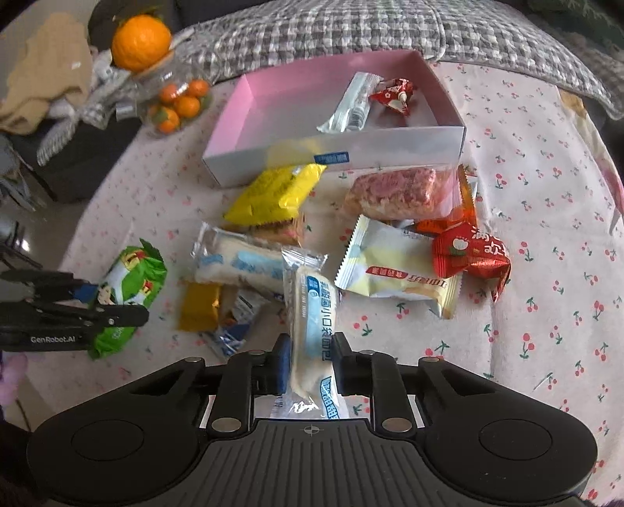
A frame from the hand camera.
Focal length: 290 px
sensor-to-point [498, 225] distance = 0.21 m
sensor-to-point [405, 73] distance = 0.32 m
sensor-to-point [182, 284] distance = 0.26 m
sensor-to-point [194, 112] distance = 0.39 m
